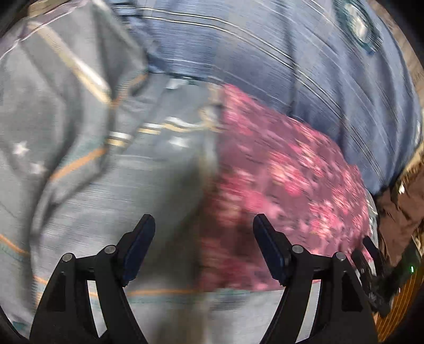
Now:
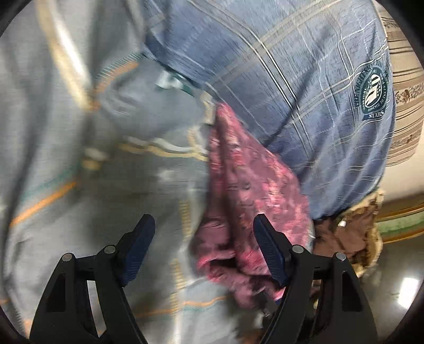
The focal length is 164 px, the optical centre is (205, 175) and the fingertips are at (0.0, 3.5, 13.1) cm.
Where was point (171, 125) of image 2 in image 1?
[183, 109]
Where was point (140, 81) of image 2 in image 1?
[152, 88]
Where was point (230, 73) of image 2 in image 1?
[223, 59]
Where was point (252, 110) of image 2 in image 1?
[260, 85]
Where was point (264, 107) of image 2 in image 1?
[268, 78]
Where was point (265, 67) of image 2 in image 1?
[247, 42]
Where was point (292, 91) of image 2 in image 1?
[283, 52]
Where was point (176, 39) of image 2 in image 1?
[170, 51]
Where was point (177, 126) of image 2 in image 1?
[188, 109]
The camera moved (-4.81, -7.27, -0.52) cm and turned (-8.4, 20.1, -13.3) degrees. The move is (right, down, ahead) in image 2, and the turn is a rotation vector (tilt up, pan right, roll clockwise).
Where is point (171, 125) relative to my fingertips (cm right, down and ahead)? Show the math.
Match in image 1: (183, 109)
Lens distortion: too large to triangulate
Estimated depth ≈ 15.4 cm
Right of the camera ≈ -3.4 cm
Down from the camera ≈ -4.9 cm
Offset = (right, down, depth) − fingertips = (-3.4, -4.9, 15.4) − (0.0, 3.5, 13.1) = (-3.4, -8.4, 2.3) cm
Would the fingertips close on that exact spot? no
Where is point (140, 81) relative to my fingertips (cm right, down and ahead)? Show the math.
Match in image 1: (152, 88)
Lens distortion: too large to triangulate
Estimated depth ≈ 14.4 cm
Right of the camera ≈ -7.0 cm
Down from the camera ≈ -10.0 cm
Offset = (right, down, depth) − fingertips = (-7.0, -10.0, 14.4) − (0.0, 3.5, 13.1) = (-7.0, -13.5, 1.3) cm
Would the fingertips close on that exact spot? no
